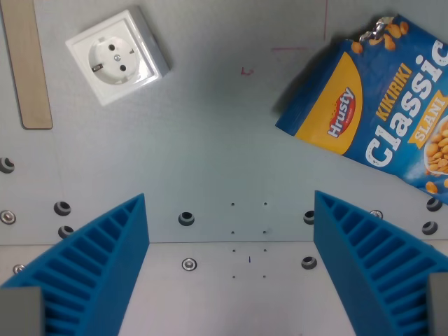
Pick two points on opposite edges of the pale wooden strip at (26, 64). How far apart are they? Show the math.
True size ≈ 3.7 cm
Endpoints: (11, 66), (42, 62)
Size in pixels = √((42 - 11)² + (66 - 62)²) = 31 px
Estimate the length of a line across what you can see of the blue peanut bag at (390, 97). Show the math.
True size ≈ 16.7 cm
Endpoints: (361, 163), (421, 29)
Size in pixels = √((421 - 361)² + (163 - 29)²) = 147 px
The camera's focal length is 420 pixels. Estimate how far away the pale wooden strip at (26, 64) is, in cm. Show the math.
Depth = focal length × true size / size in pixels = 420 × 3.7 / 31 = 50.1 cm
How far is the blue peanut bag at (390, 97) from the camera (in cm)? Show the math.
Depth = focal length × true size / size in pixels = 420 × 16.7 / 147 = 47.7 cm
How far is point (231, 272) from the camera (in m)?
0.65
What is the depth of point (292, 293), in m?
0.67
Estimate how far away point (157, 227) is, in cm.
61.0
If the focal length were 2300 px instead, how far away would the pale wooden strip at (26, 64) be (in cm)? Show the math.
Depth = focal length × true size / size in pixels = 2300 × 3.7 / 31 = 274.5 cm
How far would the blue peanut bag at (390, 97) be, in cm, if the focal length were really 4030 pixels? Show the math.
Depth = focal length × true size / size in pixels = 4030 × 16.7 / 147 = 457.8 cm
